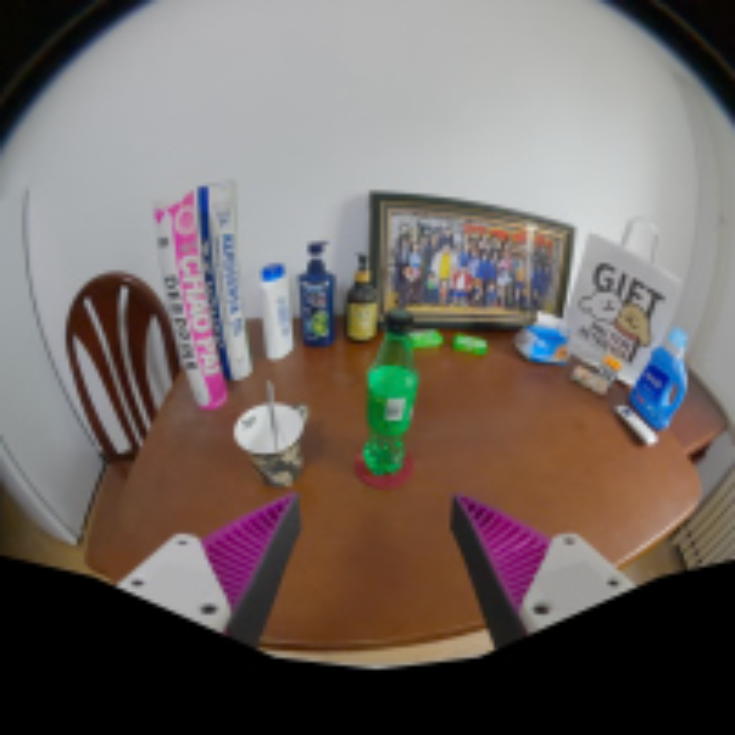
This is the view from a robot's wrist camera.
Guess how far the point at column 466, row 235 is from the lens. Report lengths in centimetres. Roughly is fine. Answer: 76cm
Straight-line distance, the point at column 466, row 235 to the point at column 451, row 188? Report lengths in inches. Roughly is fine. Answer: 5in
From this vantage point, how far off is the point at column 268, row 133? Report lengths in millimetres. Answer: 595mm
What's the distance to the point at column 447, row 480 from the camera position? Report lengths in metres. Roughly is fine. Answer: 0.45m
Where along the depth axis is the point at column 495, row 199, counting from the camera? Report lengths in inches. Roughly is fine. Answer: 30in
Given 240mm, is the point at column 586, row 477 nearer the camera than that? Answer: no
